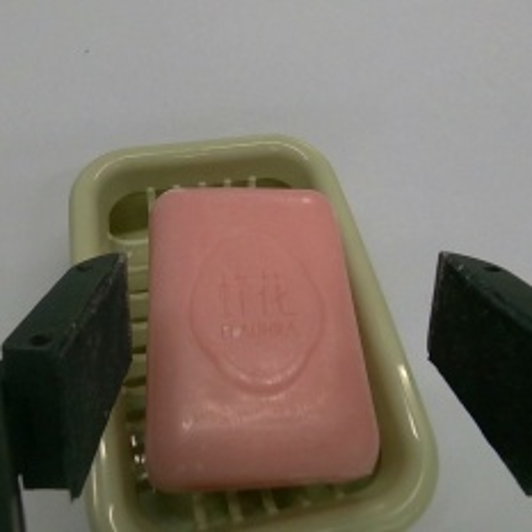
(1) What's the minimum gripper opening that fits around the pink soap bar at 259,402, in cm? No need to be exact.
Solution: ~5 cm
(2) What is the true length of the pink soap bar at 259,402, not its size in pixels, in cm? No need to be exact.
Solution: ~8 cm
